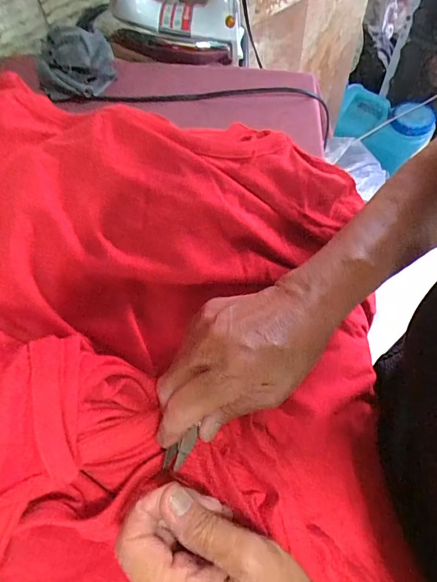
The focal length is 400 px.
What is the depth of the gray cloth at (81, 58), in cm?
52.7
